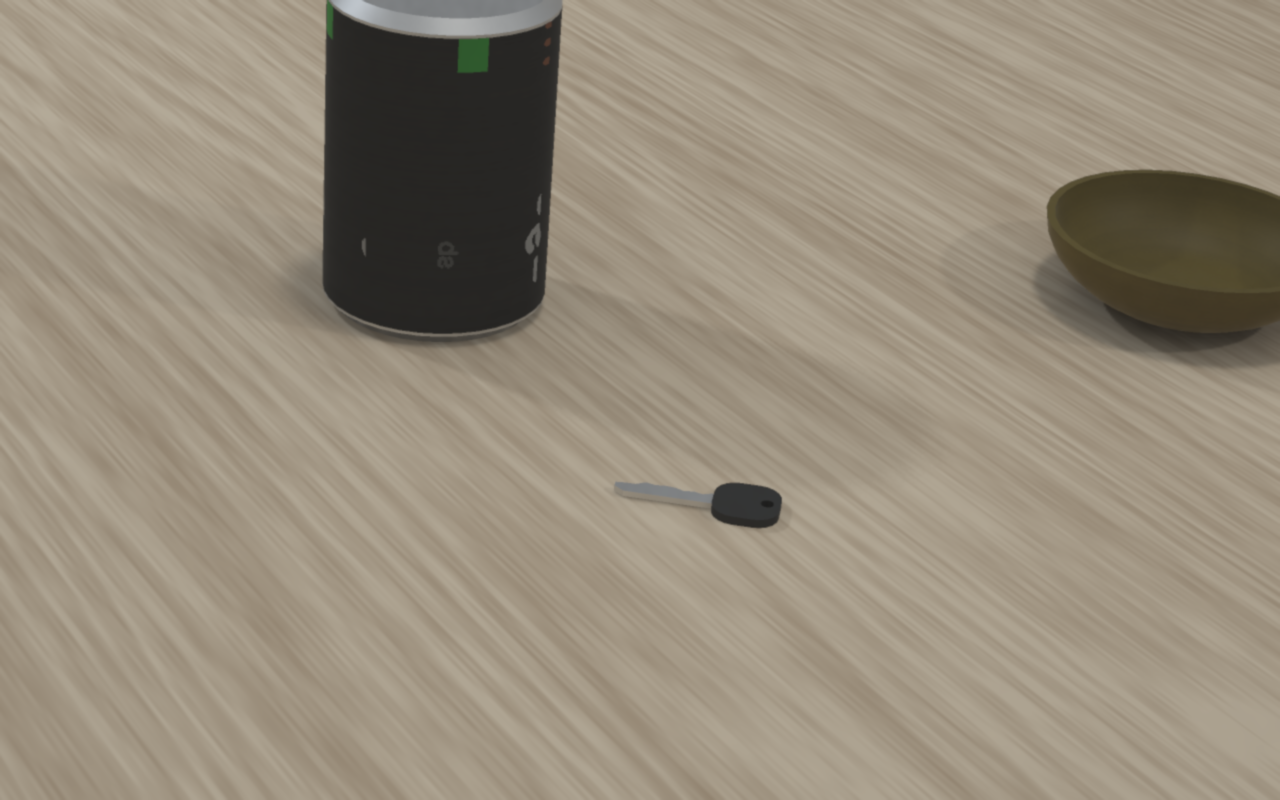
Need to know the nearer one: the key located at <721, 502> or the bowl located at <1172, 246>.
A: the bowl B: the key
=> B
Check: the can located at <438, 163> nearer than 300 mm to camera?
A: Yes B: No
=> B
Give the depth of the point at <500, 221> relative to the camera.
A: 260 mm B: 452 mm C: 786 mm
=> C
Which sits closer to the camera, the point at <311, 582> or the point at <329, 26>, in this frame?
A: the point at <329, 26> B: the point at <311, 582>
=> B
